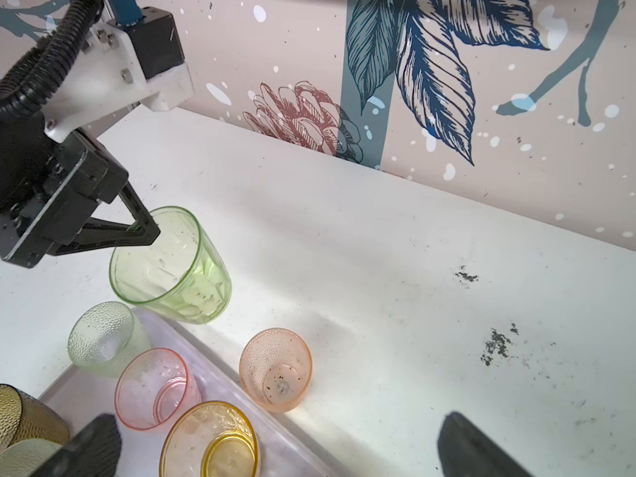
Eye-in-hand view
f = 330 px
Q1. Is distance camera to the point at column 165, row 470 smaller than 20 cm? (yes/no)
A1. no

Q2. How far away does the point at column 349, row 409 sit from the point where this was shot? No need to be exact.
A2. approx. 37 cm

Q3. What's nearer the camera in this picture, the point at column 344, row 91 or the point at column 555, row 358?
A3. the point at column 555, row 358

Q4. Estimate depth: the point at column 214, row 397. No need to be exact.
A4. approx. 37 cm

